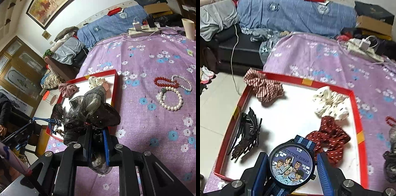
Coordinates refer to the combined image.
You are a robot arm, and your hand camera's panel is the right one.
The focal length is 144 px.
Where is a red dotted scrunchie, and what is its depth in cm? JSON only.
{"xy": [328, 139], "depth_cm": 24.7}
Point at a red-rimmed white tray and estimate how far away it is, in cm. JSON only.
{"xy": [361, 136], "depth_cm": 27.9}
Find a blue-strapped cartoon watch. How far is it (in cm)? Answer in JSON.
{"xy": [292, 168], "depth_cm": 10.7}
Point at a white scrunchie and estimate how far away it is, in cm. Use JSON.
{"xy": [330, 102], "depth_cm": 31.4}
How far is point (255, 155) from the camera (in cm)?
24.4
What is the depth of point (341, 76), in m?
0.438
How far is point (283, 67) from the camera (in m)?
0.422
